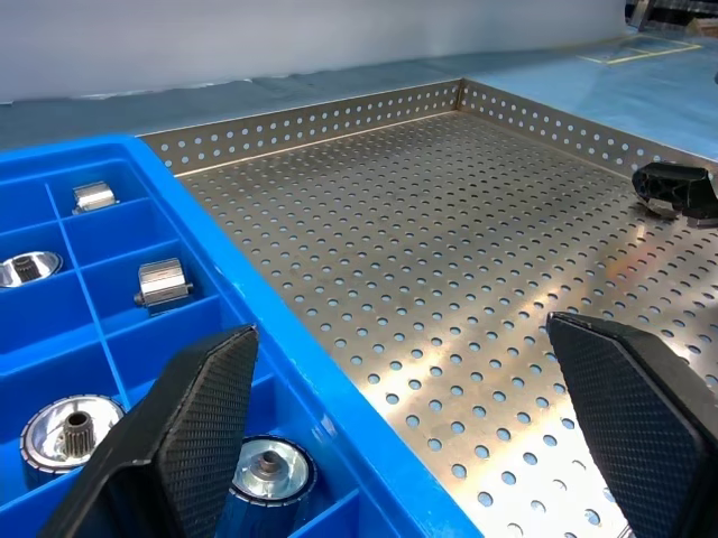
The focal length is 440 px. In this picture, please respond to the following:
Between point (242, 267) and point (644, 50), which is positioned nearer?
point (242, 267)

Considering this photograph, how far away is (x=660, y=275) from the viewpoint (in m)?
0.34

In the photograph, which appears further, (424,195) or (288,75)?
(288,75)

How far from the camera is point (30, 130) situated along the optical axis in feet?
1.48

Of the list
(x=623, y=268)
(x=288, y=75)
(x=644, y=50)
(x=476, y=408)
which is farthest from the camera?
(x=644, y=50)

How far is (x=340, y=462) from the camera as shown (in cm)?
14.5

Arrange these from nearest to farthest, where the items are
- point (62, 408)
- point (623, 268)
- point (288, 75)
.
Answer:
point (62, 408) < point (623, 268) < point (288, 75)

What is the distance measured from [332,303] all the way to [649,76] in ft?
3.02

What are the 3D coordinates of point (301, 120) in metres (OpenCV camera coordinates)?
(-0.064, -0.165, 0.480)

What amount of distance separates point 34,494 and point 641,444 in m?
0.16

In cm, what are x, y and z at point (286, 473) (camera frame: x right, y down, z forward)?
(-2.6, 7.2, 15.5)

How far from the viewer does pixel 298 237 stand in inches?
13.97

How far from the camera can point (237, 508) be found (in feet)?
0.48

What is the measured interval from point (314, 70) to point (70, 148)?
48.5 cm

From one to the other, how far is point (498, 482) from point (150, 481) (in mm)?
185

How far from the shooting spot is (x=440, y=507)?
4.72 inches

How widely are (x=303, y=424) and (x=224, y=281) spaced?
0.228 feet

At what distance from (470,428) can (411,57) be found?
72.3 cm

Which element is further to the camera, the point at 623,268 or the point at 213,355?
the point at 623,268

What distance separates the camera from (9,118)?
1.546 ft

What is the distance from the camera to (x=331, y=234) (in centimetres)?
36.2

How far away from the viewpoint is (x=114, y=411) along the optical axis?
0.17 metres

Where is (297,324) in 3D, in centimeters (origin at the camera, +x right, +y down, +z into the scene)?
(-2.4, 2.1, 17.1)
